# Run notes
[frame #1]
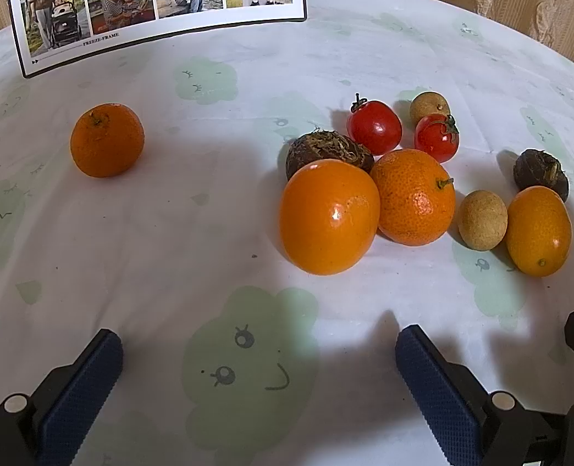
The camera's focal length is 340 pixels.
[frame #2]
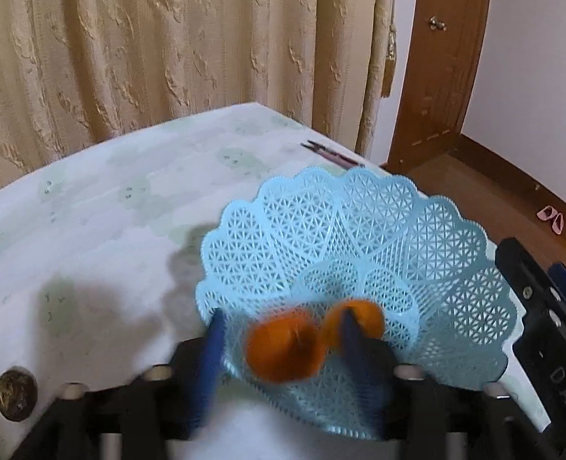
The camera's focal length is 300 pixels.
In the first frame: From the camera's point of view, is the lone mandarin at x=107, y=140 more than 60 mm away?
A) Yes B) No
A
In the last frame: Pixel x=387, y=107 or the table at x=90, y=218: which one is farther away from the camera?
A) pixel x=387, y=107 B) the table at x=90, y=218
A
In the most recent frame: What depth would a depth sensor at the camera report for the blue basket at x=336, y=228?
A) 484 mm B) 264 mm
B
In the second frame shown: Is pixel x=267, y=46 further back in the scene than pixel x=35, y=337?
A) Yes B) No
A
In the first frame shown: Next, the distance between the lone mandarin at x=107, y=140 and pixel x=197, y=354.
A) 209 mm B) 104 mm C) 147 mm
B
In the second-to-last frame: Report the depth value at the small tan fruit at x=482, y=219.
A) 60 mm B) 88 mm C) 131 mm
C
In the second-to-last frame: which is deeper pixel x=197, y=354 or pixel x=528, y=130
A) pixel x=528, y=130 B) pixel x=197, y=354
A
